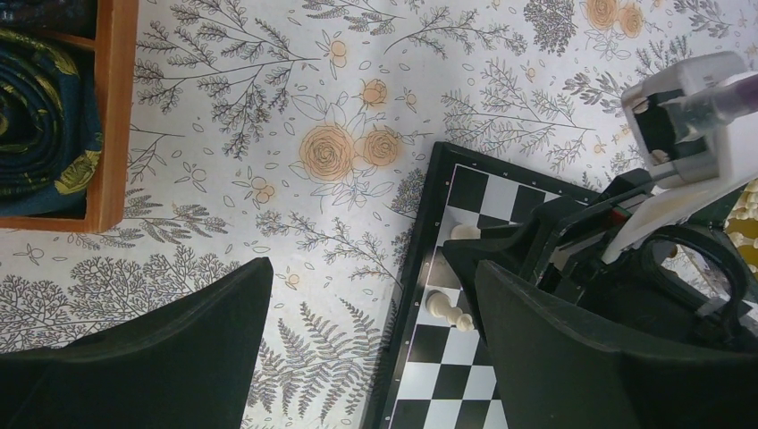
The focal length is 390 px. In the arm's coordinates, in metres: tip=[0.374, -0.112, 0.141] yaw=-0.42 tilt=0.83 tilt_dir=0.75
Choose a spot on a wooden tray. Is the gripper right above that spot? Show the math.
Wooden tray: at (112, 46)
Where the gripper would land: (303, 223)
Error right in the picture ≈ -0.098 m
Error up in the picture ≈ 0.094 m
Picture right, in the arm's axes = (cos(yaw), sin(yaw)) = (cos(-0.42), sin(-0.42)) = (0.913, -0.408)
Picture up, in the arm's axes = (-sin(yaw), cos(yaw)) = (0.408, 0.913)
Move = error right × picture right + error up × picture up = -0.098 × (0.913, -0.408) + 0.094 × (0.408, 0.913) = (-0.051, 0.126) m
Target = tip + move = (0.374, -0.112) + (-0.051, 0.126) = (0.323, 0.014) m
Length of the move = √((-0.051)² + 0.126²) = 0.136 m
Lined up (within 0.02 m)? 0.136 ≥ 0.02, so no
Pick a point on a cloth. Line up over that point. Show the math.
Cloth: at (51, 136)
Where the gripper would land: (303, 223)
Error right in the picture ≈ -0.127 m
Error up in the picture ≈ 0.053 m
Picture right, in the arm's axes = (cos(yaw), sin(yaw)) = (cos(-0.42), sin(-0.42)) = (0.913, -0.408)
Picture up, in the arm's axes = (-sin(yaw), cos(yaw)) = (0.408, 0.913)
Move = error right × picture right + error up × picture up = -0.127 × (0.913, -0.408) + 0.053 × (0.408, 0.913) = (-0.094, 0.100) m
Target = tip + move = (0.374, -0.112) + (-0.094, 0.100) = (0.280, -0.012) m
Length of the move = √((-0.094)² + 0.100²) = 0.137 m
Lined up already (within 0.02 m)? 0.137 ≥ 0.02, so no
